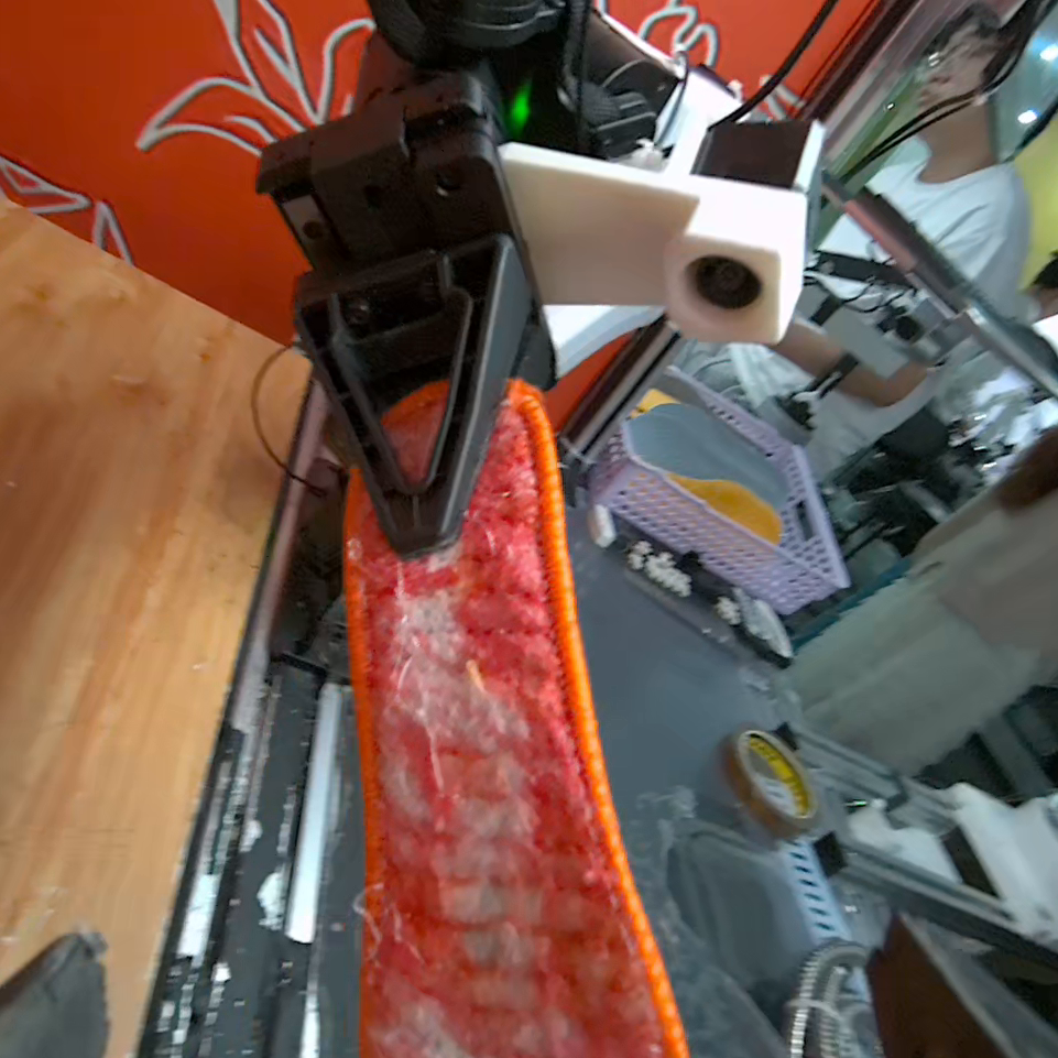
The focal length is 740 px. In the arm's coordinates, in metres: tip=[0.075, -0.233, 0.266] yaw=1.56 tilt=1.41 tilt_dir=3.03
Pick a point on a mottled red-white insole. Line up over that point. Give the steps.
Mottled red-white insole: pixel (492, 826)
Spot straight below the gripper: below the picture
Offset right in the picture ≈ 0.033 m
Offset up in the picture ≈ 0.052 m
Picture right, in the arm's axes = (cos(yaw), sin(yaw)) = (cos(1.56), sin(1.56)) = (0.011, 1.000)
Picture up, in the arm's axes = (-sin(yaw), cos(yaw)) = (-1.000, 0.011)
Move = offset right × picture right + offset up × picture up = 0.033 × (0.011, 1.000) + 0.052 × (-1.000, 0.011) = (-0.052, 0.034) m
Goal = tip + move = (0.075, -0.233) + (-0.052, 0.034) = (0.023, -0.199) m
Distance to move = √((-0.052)² + 0.034²) = 0.062 m
Lined up already (within 0.02 m)? 0.062 ≥ 0.02, so no
